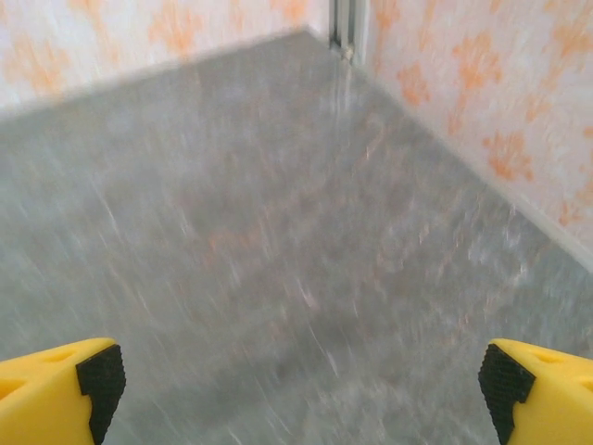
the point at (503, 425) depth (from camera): 8.4 cm
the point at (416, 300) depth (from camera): 22.4 cm
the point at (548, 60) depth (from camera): 26.7 cm
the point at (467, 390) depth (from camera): 19.1 cm
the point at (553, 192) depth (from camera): 30.4 cm
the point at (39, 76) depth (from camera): 36.7 cm
